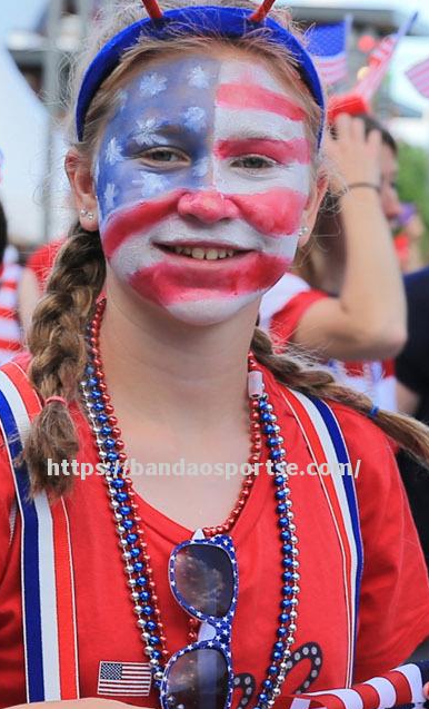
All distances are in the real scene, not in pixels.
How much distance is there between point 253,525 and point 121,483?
0.55ft

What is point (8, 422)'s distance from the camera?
203cm

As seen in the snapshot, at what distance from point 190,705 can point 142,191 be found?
0.56 m

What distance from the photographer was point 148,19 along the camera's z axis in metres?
2.21

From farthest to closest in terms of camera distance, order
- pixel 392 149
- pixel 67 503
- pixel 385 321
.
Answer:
pixel 392 149, pixel 385 321, pixel 67 503

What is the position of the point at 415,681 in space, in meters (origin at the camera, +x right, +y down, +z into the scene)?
(0.20, 0.33, 1.99)

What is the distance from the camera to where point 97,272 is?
2374 mm

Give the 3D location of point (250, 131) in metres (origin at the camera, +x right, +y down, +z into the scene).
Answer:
(0.04, -0.24, 2.20)

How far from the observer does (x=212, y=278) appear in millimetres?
2161

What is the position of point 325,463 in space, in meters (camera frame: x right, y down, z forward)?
(0.13, 0.13, 2.28)

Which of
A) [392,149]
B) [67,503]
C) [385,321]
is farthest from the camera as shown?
[392,149]

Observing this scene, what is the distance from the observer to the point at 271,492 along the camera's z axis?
87.0 inches

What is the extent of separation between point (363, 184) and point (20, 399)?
2424 mm

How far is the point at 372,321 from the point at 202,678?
217 cm

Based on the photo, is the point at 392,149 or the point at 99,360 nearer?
the point at 99,360

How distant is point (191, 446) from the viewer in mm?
2209

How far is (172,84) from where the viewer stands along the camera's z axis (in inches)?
85.9

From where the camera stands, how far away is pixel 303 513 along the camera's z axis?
221 cm

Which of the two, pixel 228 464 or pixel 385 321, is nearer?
pixel 228 464

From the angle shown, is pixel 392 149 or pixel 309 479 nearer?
pixel 309 479

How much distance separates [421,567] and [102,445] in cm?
46

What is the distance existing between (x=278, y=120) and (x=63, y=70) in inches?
18.9

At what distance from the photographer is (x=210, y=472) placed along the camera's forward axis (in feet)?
7.23
